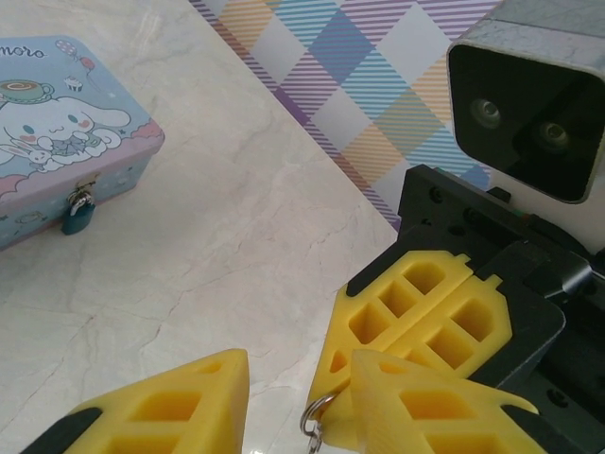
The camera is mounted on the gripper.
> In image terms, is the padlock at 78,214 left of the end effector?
yes
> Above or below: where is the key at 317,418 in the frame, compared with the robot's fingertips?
below
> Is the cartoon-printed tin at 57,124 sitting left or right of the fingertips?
left
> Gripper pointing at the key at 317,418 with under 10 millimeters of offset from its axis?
no
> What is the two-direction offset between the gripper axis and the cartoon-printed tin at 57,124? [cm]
left 18; up 2
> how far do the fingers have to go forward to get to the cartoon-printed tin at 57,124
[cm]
22
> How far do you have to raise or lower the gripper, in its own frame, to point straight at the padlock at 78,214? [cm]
down 5
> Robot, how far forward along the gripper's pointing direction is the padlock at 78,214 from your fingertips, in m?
0.21
